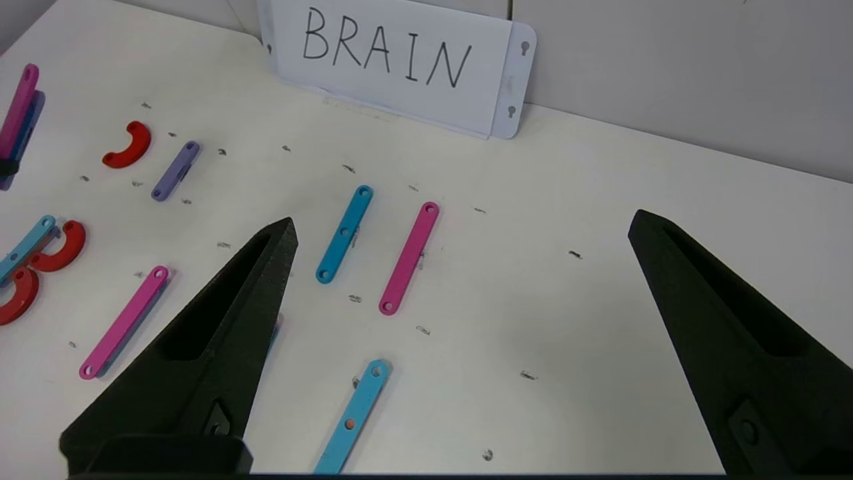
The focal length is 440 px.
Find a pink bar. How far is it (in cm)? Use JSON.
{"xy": [407, 262], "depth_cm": 44.0}
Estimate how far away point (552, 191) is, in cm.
45.9
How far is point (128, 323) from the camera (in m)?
0.447
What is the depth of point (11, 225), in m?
0.535
